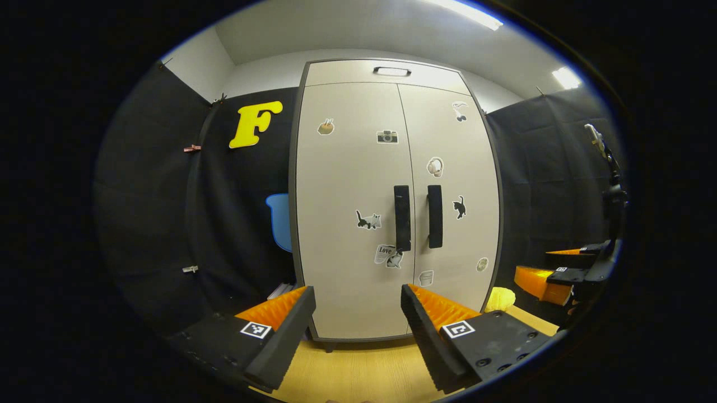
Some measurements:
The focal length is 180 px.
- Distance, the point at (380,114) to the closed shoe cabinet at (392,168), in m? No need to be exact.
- around 0.16 m
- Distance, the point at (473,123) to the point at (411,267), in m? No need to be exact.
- around 0.47 m
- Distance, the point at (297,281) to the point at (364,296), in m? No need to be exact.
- around 0.16 m
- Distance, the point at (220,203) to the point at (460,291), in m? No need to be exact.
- around 1.06 m
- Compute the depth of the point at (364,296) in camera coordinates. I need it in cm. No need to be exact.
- around 37 cm
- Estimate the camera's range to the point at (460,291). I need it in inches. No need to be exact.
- around 15 in
